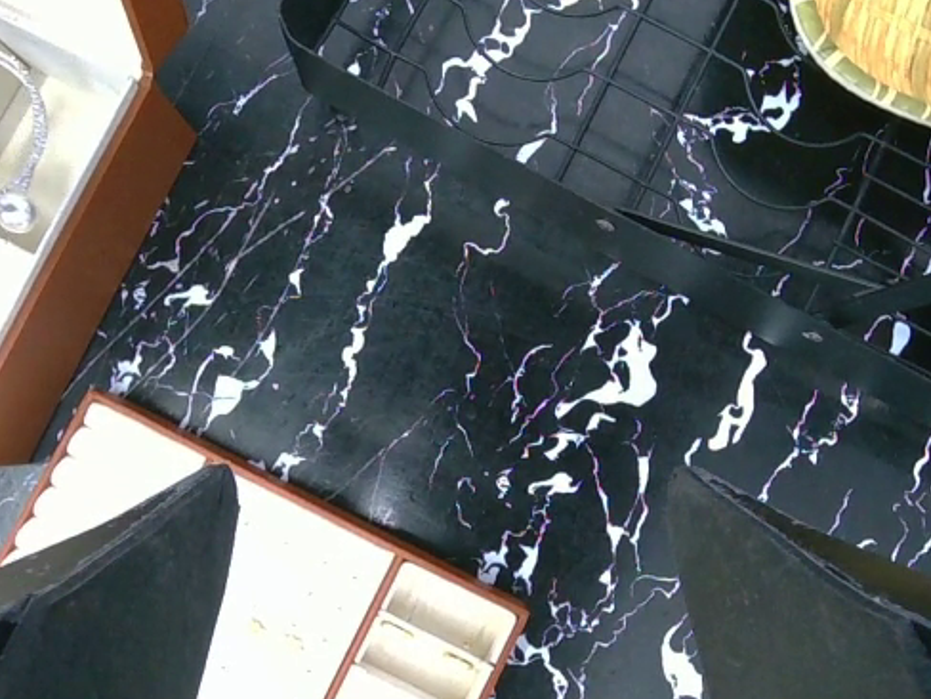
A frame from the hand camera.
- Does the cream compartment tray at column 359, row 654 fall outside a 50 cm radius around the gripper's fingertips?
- no
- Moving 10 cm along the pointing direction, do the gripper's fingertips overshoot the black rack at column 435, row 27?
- no
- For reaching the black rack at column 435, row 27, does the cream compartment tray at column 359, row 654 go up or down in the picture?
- up
